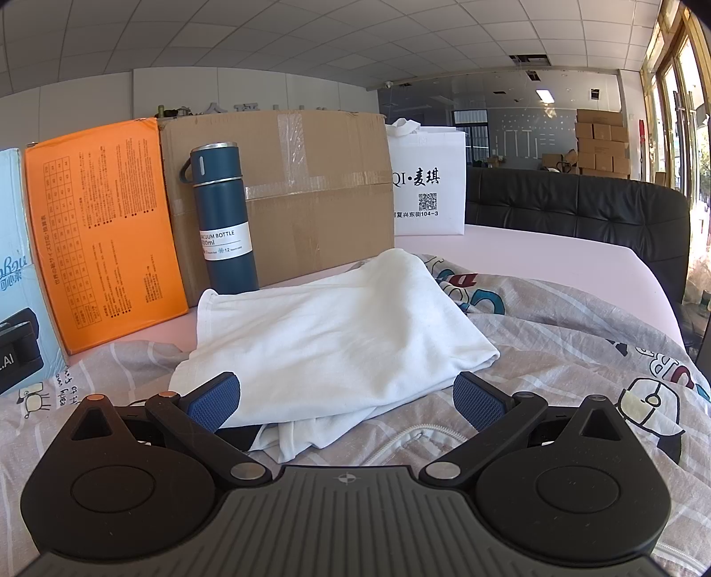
[INFO] distance between point (607, 226) and point (201, 335) (cm): 162
[INFO] distance between point (206, 83) and point (485, 48) (cm): 357
[INFO] distance between point (590, 99) and point (401, 349) (cm): 617
[INFO] point (573, 288) camera depth (cm): 25
[INFO] depth order point (590, 99) vs point (401, 349) - farther: point (590, 99)
